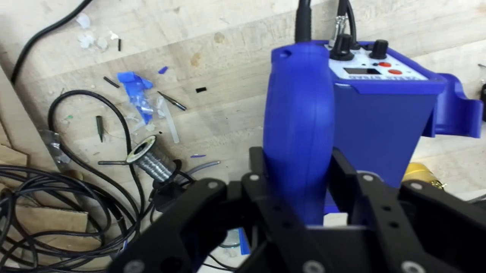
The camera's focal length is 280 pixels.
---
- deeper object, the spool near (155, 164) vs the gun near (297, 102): the spool
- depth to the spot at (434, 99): 235 millimetres
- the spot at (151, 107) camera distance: 375 millimetres
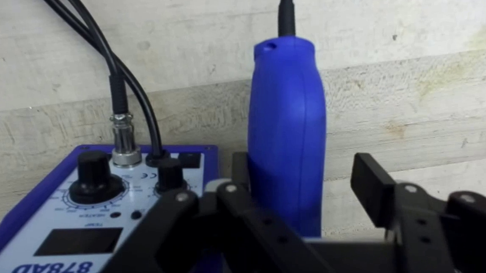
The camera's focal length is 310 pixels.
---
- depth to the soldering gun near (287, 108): 140 millimetres
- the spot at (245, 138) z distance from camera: 240 millimetres
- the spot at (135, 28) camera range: 204 millimetres
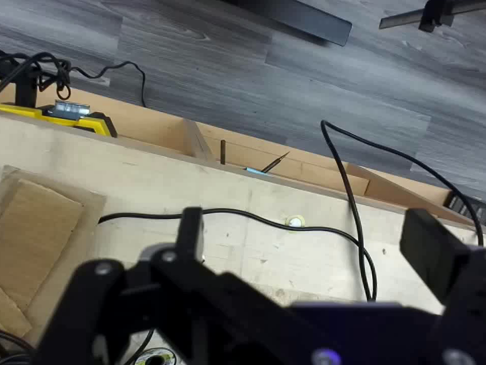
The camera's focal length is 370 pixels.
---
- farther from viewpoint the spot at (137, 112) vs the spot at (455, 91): the spot at (455, 91)
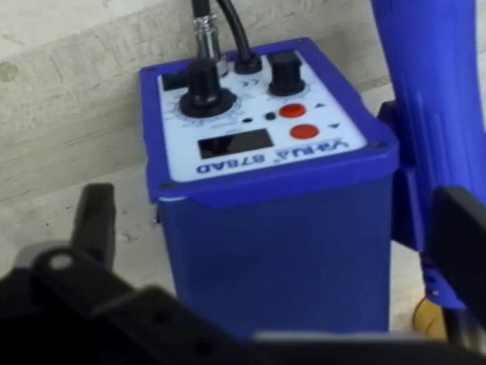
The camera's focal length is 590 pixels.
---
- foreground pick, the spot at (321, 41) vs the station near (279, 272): the station near (279, 272)
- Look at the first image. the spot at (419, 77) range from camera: 241 millimetres
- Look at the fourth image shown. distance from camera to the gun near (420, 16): 256 millimetres
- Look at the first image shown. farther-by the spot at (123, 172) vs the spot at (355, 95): 206 millimetres
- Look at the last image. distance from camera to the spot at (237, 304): 262 millimetres
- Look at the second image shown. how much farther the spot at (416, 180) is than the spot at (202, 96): 43 millimetres
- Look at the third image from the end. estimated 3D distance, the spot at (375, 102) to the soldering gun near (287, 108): 128 millimetres
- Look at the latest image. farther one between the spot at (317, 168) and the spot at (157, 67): the spot at (157, 67)
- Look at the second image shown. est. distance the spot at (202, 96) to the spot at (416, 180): 195 millimetres
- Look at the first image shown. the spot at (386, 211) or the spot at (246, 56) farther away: the spot at (246, 56)
